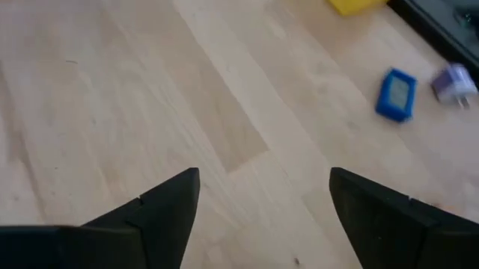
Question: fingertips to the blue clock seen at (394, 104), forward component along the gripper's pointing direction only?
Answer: Close to 0.167 m.

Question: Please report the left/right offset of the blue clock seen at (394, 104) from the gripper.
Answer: Approximately 0.160 m to the right.

